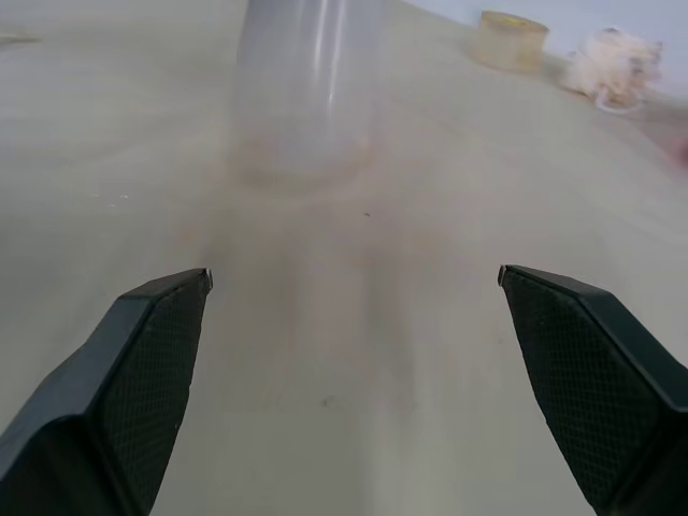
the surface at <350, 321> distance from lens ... 19 cm
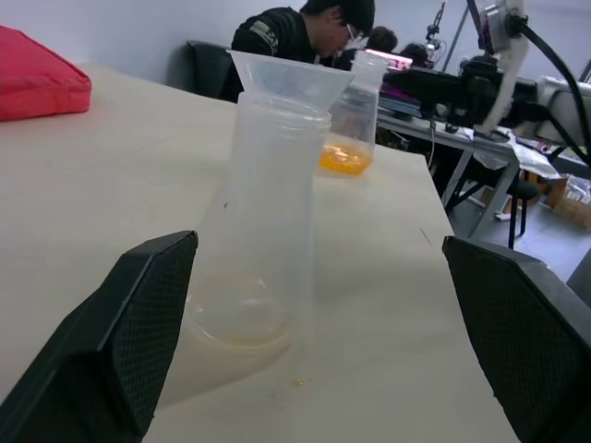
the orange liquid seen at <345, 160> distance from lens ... 47 cm
